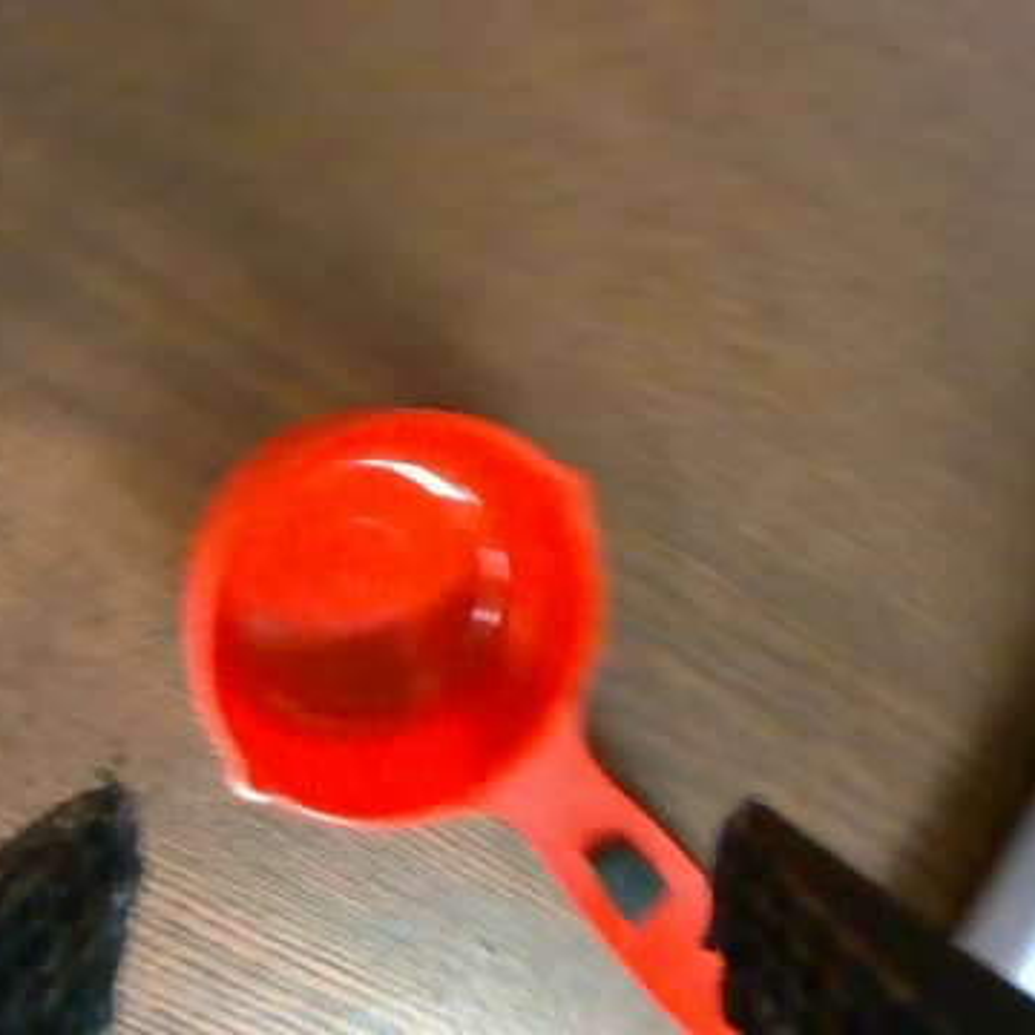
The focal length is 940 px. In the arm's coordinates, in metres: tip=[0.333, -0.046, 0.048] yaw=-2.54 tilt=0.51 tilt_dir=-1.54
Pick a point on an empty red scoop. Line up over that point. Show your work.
Empty red scoop: at (398, 616)
Spot straight below the gripper: (339, 729)
Offset right in the image ≈ 0.010 m
Offset up in the image ≈ 0.017 m
Image right, in the arm's axes = (cos(yaw), sin(yaw)) = (cos(-2.54), sin(-2.54)) = (-0.824, -0.566)
Image up, in the arm's axes = (-sin(yaw), cos(yaw)) = (0.566, -0.824)
Move = offset right × image right + offset up × image up = 0.010 × (-0.824, -0.566) + 0.017 × (0.566, -0.824) = (0.001, -0.020) m
New position = tip + move = (0.333, -0.046) + (0.001, -0.020) = (0.334, -0.066) m
Distance to move = √(0.001² + (-0.020)²) = 0.02002 m
Lined up before the move (within 0.02 m)? 0.02002 ≥ 0.02, so no
